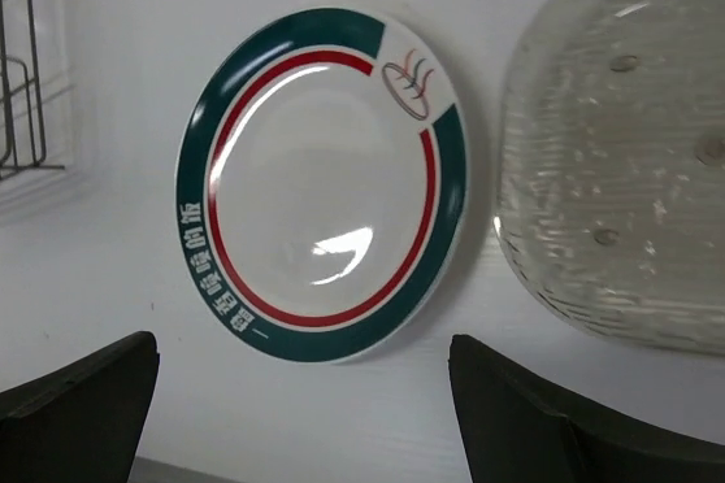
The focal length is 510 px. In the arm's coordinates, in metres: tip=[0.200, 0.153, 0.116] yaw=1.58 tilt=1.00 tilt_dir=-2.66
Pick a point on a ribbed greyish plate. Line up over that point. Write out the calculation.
Ribbed greyish plate: at (611, 220)
Spot straight below the gripper: (440, 317)
Gap right in the picture: about 0.069 m
Gap up in the picture: about 0.041 m
Picture right, in the arm's axes = (cos(yaw), sin(yaw)) = (cos(1.58), sin(1.58)) = (-0.009, 1.000)
Picture up, in the arm's axes = (-sin(yaw), cos(yaw)) = (-1.000, -0.009)
Move = gap right * picture right + gap up * picture up = 0.069 * (-0.009, 1.000) + 0.041 * (-1.000, -0.009) = (-0.042, 0.069) m
Target = tip + move = (0.200, 0.153) + (-0.042, 0.069) = (0.158, 0.222) m
Distance to move = sqrt((-0.042)^2 + 0.069^2) = 0.081 m
Lined up already (within 0.02 m)? 0.081 >= 0.02, so no
